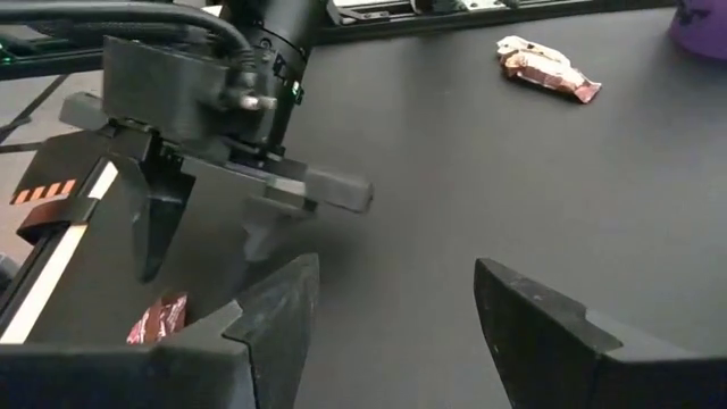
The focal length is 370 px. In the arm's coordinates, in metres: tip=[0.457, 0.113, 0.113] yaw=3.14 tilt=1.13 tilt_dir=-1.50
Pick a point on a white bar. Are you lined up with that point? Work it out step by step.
White bar: pixel (18, 330)
Spot straight below the gripper: (418, 396)
Gap right in the picture: about -0.252 m
Gap up in the picture: about 0.044 m
Picture right, in the arm's axes = (cos(yaw), sin(yaw)) = (cos(3.14), sin(3.14)) = (-1.000, 0.002)
Picture up, in the arm's axes = (-sin(yaw), cos(yaw)) = (-0.002, -1.000)
Move = gap right * picture right + gap up * picture up = -0.252 * (-1.000, 0.002) + 0.044 * (-0.002, -1.000) = (0.252, -0.045) m
Target = tip + move = (0.457, 0.113) + (0.252, -0.045) = (0.709, 0.068) m
Length of the move = sqrt(0.252^2 + (-0.045)^2) = 0.256 m
Lined up (within 0.02 m)? 0.256 >= 0.02, so no
